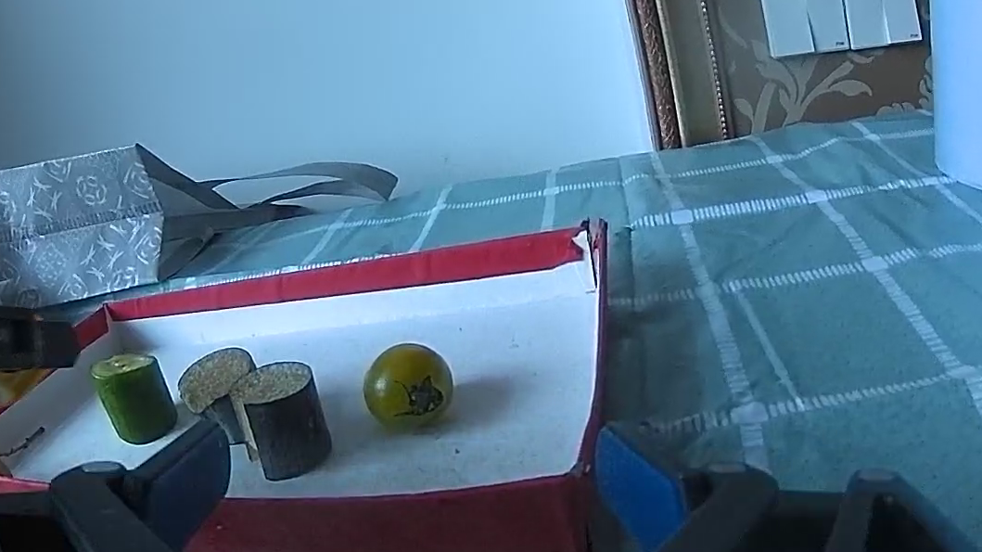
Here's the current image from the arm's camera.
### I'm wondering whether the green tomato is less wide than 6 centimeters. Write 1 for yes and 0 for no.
1

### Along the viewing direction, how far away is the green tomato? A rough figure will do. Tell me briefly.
I'd say 26 centimeters.

